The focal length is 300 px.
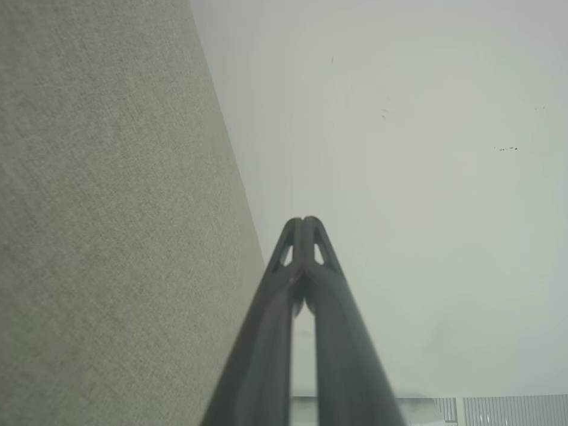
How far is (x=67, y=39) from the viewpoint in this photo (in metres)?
0.168

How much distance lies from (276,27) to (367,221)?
0.456 meters

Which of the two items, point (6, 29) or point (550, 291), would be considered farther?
point (550, 291)

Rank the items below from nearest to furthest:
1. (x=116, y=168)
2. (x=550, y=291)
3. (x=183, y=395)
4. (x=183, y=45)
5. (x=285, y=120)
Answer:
(x=116, y=168) < (x=183, y=395) < (x=183, y=45) < (x=285, y=120) < (x=550, y=291)

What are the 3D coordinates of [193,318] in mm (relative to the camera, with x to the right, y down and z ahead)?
(-80, 94, 276)

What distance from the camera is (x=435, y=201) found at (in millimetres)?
659

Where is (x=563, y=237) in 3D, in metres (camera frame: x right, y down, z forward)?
(0.724, 0.067, 0.678)

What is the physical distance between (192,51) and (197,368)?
1.056 feet

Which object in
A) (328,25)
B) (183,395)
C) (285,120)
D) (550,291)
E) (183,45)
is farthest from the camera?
(550,291)

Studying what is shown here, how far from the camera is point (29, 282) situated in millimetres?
145

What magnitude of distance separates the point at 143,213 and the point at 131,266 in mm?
38

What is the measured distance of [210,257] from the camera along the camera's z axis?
0.318 metres

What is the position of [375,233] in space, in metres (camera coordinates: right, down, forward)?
(0.231, 0.049, 0.727)

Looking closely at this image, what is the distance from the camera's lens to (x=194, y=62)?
12.86 inches

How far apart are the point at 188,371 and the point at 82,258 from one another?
0.146 metres

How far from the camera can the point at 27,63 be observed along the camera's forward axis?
0.146 meters

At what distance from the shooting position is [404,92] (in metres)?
0.529

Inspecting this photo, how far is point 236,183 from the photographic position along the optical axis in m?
0.426

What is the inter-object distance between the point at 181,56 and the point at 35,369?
0.905 ft

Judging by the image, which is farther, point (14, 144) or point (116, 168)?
point (116, 168)

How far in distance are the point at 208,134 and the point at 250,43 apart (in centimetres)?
26.7

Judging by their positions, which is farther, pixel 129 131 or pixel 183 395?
pixel 183 395

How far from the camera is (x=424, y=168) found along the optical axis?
2.010 ft
